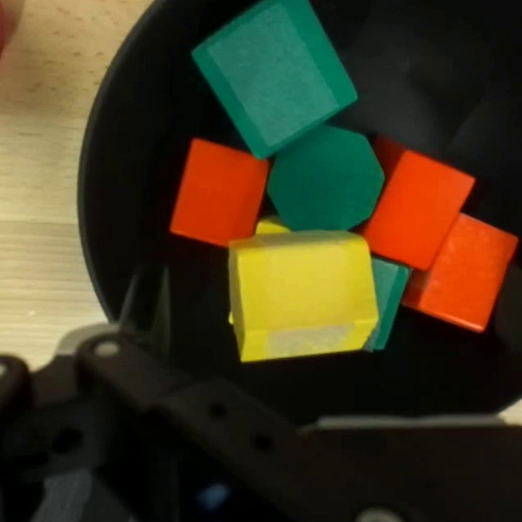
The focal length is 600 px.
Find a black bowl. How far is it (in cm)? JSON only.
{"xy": [485, 48], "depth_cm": 20.8}
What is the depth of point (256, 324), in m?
0.177
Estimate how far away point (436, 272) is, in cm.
21.4
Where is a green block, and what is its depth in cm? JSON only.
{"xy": [266, 61], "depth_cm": 18.0}
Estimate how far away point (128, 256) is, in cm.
19.8
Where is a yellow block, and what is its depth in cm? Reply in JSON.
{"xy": [299, 272], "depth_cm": 18.1}
